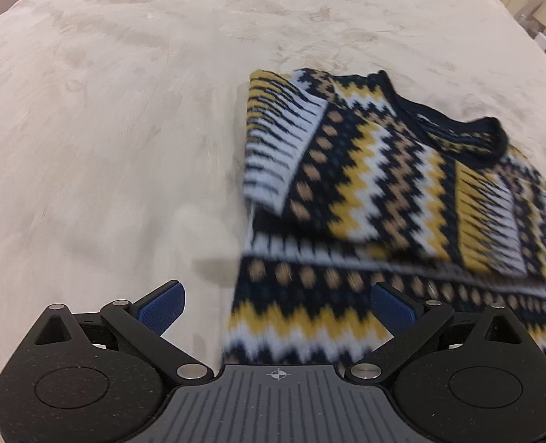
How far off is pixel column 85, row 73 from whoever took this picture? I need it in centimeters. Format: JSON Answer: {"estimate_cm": 23.6}
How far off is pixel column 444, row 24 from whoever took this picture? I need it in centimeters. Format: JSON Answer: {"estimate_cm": 35.3}
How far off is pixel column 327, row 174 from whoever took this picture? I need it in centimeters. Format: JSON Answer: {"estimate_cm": 21.7}
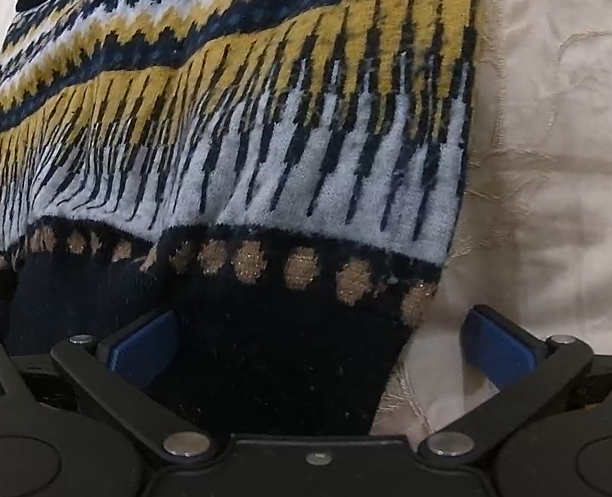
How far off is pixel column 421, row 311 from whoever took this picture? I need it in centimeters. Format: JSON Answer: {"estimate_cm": 12.0}
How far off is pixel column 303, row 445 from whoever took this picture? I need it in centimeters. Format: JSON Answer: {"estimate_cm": 6.0}
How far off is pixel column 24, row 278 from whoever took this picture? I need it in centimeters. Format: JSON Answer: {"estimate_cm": 19.9}
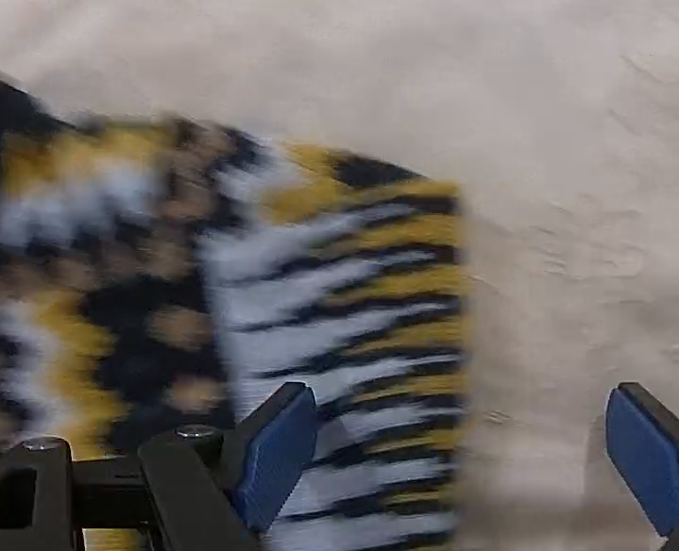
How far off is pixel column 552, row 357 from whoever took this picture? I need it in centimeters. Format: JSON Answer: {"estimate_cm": 14.3}
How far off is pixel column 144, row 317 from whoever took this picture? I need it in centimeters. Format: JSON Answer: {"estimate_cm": 17.0}
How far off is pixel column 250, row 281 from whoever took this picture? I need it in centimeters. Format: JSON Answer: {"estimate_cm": 16.4}
